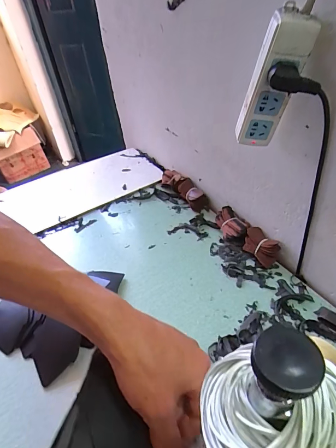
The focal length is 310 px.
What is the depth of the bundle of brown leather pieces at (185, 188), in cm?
79.4
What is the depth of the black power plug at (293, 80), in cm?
38.7
